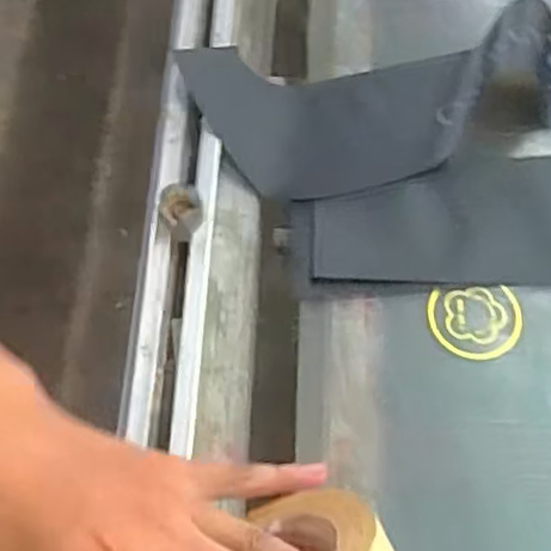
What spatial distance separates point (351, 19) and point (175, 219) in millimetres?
312

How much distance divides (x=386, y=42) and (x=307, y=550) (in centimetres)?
60.1

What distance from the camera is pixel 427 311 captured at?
0.688m

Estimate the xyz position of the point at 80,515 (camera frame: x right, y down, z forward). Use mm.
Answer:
(-76, 95, 337)

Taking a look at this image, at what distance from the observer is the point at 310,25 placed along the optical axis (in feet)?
2.840

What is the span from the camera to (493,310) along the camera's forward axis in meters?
0.683

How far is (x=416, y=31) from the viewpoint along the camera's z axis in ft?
2.711

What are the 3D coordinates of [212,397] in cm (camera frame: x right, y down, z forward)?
(-5.0, 9.9, 67.6)

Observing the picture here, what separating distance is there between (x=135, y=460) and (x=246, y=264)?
0.358 metres

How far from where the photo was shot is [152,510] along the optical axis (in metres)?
0.351

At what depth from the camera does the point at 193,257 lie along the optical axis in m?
0.692

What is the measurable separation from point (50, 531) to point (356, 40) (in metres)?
0.635

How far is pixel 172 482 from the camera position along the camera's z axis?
1.220ft

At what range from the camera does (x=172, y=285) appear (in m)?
0.695

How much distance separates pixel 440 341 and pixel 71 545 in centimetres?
41.4

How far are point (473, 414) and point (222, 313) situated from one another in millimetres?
225

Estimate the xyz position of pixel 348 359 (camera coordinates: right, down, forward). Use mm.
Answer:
(61, 68, 661)

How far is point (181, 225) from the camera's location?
2.283 ft
